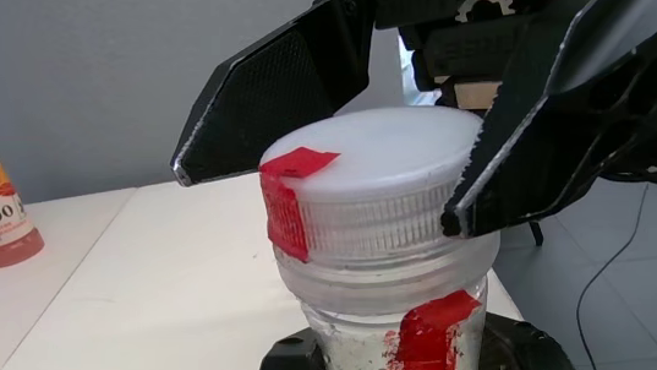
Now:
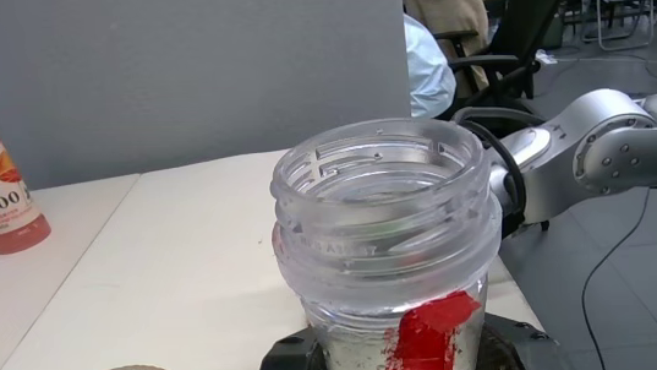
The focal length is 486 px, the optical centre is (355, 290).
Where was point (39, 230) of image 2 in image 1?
[32, 244]
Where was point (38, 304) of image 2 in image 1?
[29, 318]
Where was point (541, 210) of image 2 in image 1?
moved
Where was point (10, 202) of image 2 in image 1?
[3, 216]
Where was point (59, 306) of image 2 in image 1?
[50, 321]
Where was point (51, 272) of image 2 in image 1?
[44, 286]
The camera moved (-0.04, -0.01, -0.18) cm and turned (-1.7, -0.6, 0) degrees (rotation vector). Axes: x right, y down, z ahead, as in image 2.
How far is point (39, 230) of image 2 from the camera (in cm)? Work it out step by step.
Same point in image 1: (32, 244)
Lens distortion: small
With the camera's turn undone = (32, 244) rotated by (1.7, 0.6, 0) degrees = (38, 230)
Shift in x = 38 - 39 = -1 px, too small to triangulate
Depth ≈ 53.9 cm
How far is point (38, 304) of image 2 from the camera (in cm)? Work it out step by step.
Same point in image 1: (29, 318)
Lens distortion: small
With the camera's turn undone = (29, 318) rotated by (1.7, 0.6, 0) degrees = (37, 303)
Shift in x = 37 - 38 = -1 px, too small to triangulate
Depth ≈ 43.9 cm
